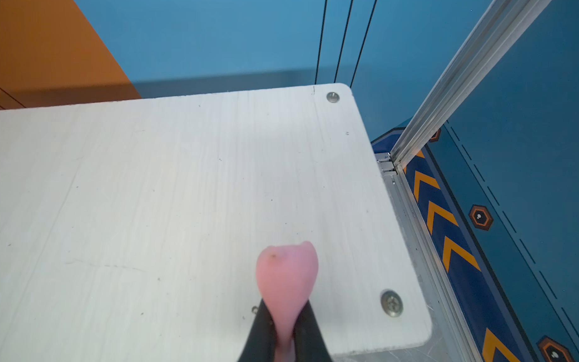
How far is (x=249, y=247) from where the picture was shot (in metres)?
0.139

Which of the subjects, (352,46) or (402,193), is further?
(402,193)

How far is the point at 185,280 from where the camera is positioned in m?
0.129

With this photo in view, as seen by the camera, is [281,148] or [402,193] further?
[402,193]

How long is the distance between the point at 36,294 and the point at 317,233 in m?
0.175

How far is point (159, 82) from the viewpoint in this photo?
354mm

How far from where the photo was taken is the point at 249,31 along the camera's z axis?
30.5 cm

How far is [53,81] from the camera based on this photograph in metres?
0.327

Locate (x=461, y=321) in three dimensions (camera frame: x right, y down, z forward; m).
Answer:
(0.361, 0.274, 0.462)

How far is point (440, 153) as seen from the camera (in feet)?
1.606

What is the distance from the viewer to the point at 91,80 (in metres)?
0.335

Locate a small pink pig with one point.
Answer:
(287, 271)

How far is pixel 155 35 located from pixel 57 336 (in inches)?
13.16

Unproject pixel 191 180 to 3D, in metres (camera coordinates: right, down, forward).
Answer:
(-0.075, -0.001, 0.161)

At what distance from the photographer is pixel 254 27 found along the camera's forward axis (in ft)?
0.992

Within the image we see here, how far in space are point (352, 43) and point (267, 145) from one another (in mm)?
277

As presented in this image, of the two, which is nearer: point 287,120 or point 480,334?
point 287,120

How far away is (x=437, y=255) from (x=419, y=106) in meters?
0.336
